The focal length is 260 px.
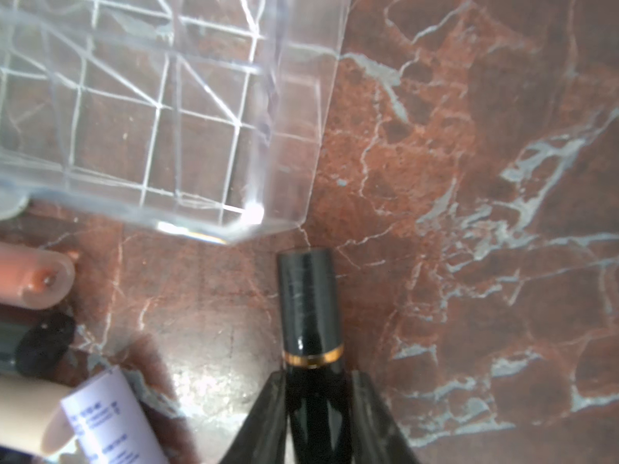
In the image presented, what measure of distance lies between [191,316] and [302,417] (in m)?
0.05

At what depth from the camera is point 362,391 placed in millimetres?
80

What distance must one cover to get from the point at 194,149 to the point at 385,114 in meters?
0.07

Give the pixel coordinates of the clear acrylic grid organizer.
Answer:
(283,120)

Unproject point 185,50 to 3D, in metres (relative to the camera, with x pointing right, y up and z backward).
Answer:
(-0.043, 0.060, -0.094)

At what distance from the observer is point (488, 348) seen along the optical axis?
94mm

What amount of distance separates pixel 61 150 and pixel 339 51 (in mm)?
106

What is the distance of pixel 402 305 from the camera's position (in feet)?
0.31

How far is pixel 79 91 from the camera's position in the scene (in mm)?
96

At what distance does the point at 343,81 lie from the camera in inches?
3.69

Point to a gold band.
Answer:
(313, 359)

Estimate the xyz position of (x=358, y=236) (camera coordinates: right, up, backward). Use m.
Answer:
(0.018, -0.002, -0.095)

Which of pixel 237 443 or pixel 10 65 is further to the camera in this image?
pixel 10 65

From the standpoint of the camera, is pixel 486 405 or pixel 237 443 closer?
pixel 237 443

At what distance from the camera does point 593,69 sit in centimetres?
8.8

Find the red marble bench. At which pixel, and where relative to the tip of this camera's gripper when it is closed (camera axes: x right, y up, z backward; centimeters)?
[517,241], offset (7.2, 4.8, 0.3)

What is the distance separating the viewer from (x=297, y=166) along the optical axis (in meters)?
0.09

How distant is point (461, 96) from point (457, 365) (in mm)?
91

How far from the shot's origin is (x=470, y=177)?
0.09 m

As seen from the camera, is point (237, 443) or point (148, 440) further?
point (148, 440)
